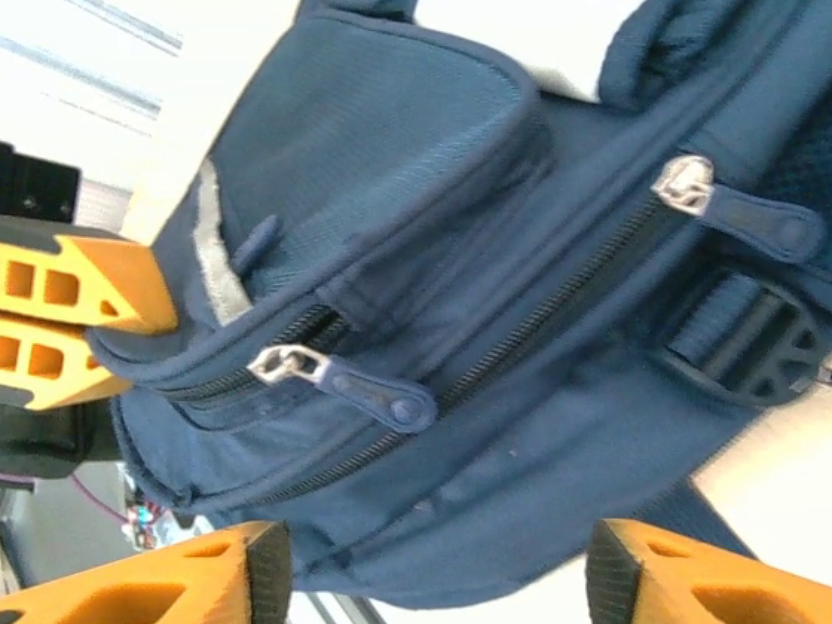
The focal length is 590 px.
> hand lined up w/ the zipper teeth seen at (502, 355) to within 32 millimeters? Write 1 for yes and 0 for no.
1
> Distance the end effector must still advance to draw even with the bag seen at (492, 277)? A rough figure will do.
81 millimeters
> Measured only along the gripper's pointing direction, how far away from the fingertips is the zipper teeth seen at (502, 355)? A rough figure will do.
74 millimeters
> What two moves in the plane at right angles to the fingers would put the TCP in line with the bag seen at (492, 277)? A rough figure will do.
right 14 millimeters, then up 15 millimeters
